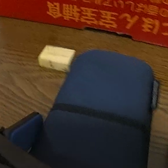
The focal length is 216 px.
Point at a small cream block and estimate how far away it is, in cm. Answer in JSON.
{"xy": [56, 58], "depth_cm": 19.8}
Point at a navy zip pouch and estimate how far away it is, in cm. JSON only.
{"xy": [105, 104], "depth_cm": 13.1}
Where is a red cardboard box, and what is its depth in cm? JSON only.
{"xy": [122, 17], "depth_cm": 23.1}
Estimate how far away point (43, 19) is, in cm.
25.7
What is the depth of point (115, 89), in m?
0.141
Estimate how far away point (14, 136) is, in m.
0.092
